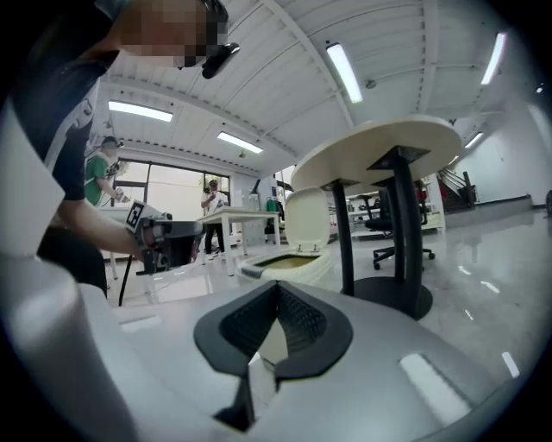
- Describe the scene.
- This is a fisheye view of a bright indoor workspace with a shiny floor and long ceiling lights. A toilet with its lid raised stands near a round table, with a white table and an office chair further back. A person leans in close on the left holding a device, and other people stand in the background.
- Camera-to-round table located at column 379, row 146 range? Measure in meters. Return JSON.
- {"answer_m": 0.31}
- What's the length of the vector from the round table located at column 379, row 146 to pixel column 178, row 140? Measure in meters. Return JSON.
- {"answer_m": 3.83}
- From this vantage point, how far off is pixel column 281, row 108? Measure in meters. Return JSON.
- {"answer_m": 2.11}
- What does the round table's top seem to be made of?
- Light-coloured wood or laminate.
- For this image, is the camera closer to pixel column 304, row 140 or not, when compared with pixel column 253, row 200? Return JSON.
- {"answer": true}
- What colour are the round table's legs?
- The round table's legs are black.
